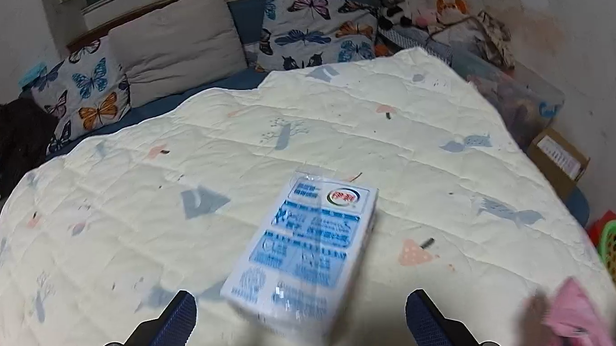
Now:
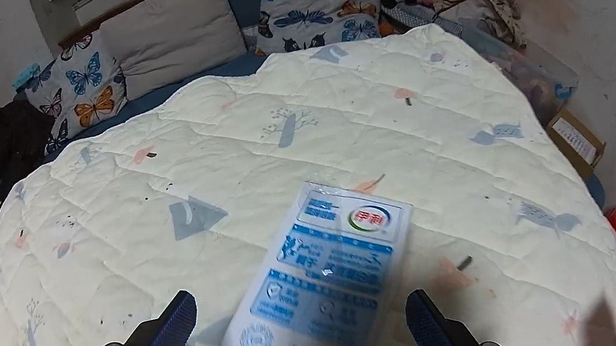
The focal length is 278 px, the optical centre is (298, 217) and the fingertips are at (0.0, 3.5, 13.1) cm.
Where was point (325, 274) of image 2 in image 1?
[308, 235]
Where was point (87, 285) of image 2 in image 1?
[101, 258]
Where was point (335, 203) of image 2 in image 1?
[318, 186]
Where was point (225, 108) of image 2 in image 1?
[230, 116]
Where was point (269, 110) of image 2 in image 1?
[268, 119]
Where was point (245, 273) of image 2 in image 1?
[243, 244]
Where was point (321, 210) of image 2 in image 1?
[306, 191]
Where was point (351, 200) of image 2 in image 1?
[330, 184]
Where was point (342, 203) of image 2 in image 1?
[323, 187]
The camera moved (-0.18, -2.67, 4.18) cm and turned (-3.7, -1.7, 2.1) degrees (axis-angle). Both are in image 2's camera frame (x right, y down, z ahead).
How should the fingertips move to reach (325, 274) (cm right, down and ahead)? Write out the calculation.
In image 1: (308, 235)
Lens distortion: small
Without the rotation = (308, 235) rotated by (3.7, 1.7, -2.1) degrees = (317, 217)
Shift in y = 217 − 274 = -57 px
Pixels from centre = 217 − 217 = 0 px
Depth = (focal length × move down − pixels from centre × move ahead) ÷ shift = (278 × (-2.67) − 0 × 4.18) ÷ (-57) = (-742.26 − 0) ÷ (-57) = -742.26 ÷ (-57) = 13.0 cm
Right of the camera = (x − centre x) × depth ÷ focal length = (325 − 298) × 13.0 ÷ 278 = 1.3 cm
Down from the camera = (y − centre y) × depth ÷ focal length = (274 − 217) × 13.0 ÷ 278 = 2.7 cm
Offset = (right, down, depth) − fingertips = (1.3, 2.7, 13.0) − (0.0, 3.5, 13.1) = (1.3, -0.8, -0.1) cm
Between the fingers? yes
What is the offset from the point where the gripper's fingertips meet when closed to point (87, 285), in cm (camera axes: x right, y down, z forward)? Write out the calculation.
In image 1: (101, 258)
Lens distortion: too large to triangulate
Depth by eye ≈ 17.6 cm
Right of the camera ≈ -17.6 cm
Down from the camera ≈ 5.7 cm
Offset = (right, down, depth) − fingertips = (-17.6, 5.7, 17.6) − (0.0, 3.5, 13.1) = (-17.6, 2.2, 4.5) cm
Between the fingers? no
